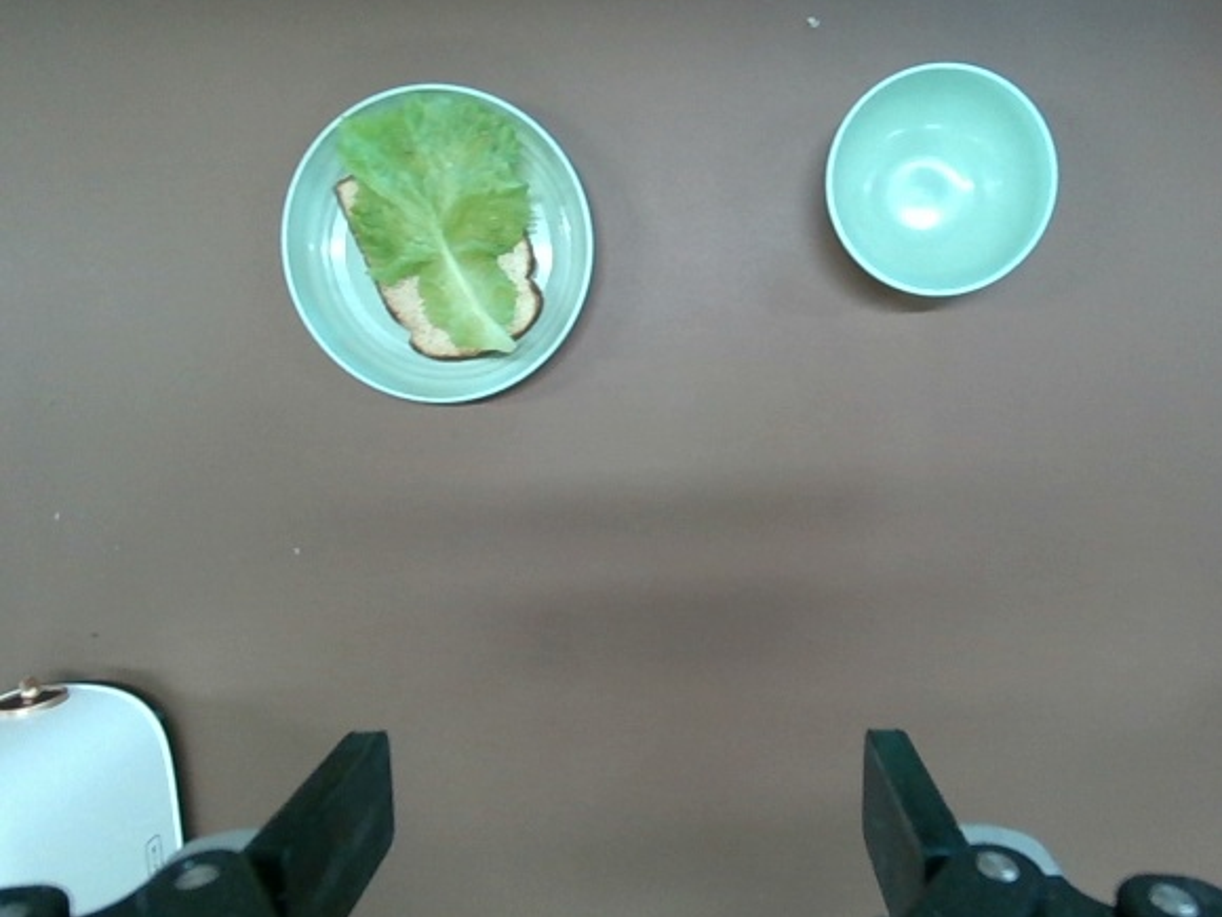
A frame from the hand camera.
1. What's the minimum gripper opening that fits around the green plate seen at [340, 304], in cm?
20.1 cm
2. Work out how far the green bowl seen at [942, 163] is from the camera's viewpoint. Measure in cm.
51.5 cm
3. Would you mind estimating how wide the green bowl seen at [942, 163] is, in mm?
135 mm
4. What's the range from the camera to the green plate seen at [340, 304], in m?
0.534 m
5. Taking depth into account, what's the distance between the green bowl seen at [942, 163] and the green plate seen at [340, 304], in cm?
39.9 cm
